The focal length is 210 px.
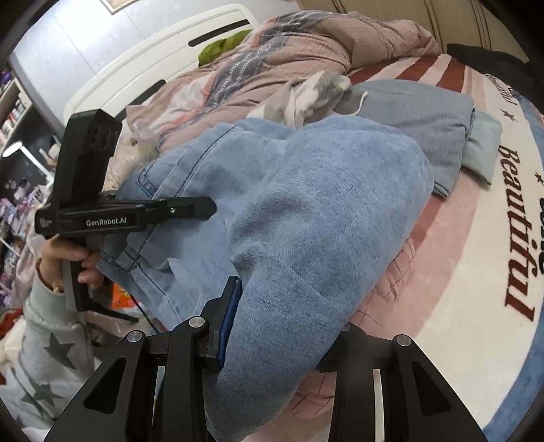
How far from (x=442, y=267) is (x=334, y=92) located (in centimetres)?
28.2

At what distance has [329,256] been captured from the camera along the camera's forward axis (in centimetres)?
7.4

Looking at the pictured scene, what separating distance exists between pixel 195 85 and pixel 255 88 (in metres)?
0.343

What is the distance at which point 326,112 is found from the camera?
0.847ft

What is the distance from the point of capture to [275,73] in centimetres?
48.3

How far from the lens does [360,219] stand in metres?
0.075

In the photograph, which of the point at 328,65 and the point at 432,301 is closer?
the point at 432,301

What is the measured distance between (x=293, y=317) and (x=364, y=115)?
32.1 cm

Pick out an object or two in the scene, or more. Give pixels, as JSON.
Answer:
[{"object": "bed", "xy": [476, 272]}, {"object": "jeans", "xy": [306, 221]}]

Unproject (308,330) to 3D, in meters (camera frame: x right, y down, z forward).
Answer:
(0.014, 0.034, 0.067)

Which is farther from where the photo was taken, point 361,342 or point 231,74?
point 231,74

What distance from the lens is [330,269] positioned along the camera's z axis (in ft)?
0.242

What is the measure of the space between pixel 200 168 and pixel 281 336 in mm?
140

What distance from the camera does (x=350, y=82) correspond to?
28.6cm

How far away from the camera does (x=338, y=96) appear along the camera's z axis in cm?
27.2

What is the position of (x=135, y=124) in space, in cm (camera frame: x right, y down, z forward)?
(-38.3, -31.2, 46.6)

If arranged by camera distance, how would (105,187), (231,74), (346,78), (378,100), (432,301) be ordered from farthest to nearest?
(105,187) → (231,74) → (346,78) → (378,100) → (432,301)

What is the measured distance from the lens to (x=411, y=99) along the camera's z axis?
211 mm
